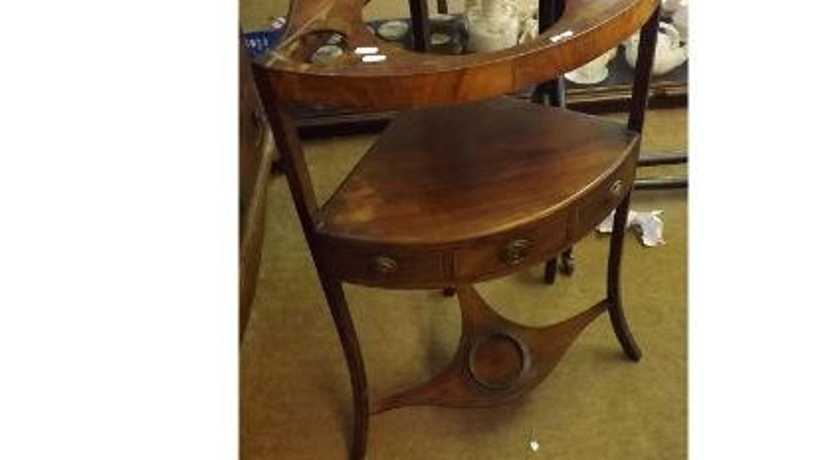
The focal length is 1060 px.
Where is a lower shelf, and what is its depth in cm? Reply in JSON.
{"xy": [494, 357], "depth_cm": 185.9}
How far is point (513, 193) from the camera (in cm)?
153.8
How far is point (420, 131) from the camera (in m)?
1.701
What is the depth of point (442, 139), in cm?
167.5
